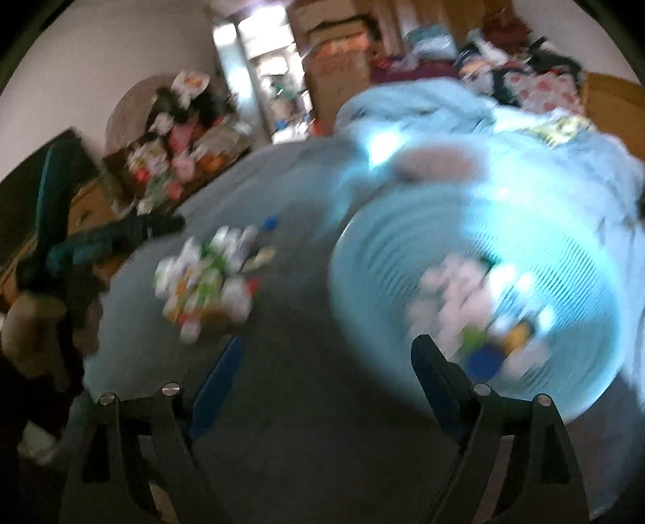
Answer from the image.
**distance camera the spot at pixel (x=456, y=292)
A. 59.9 cm
B. 27.6 cm**
B. 27.6 cm

**distance camera the spot at pixel (x=463, y=199)
A. 320.3 cm
B. 153.1 cm
C. 73.2 cm
D. 35.0 cm**
D. 35.0 cm

**distance camera the spot at pixel (x=263, y=216)
A. 117.1 cm
B. 242.0 cm
C. 56.6 cm
D. 27.4 cm**
C. 56.6 cm

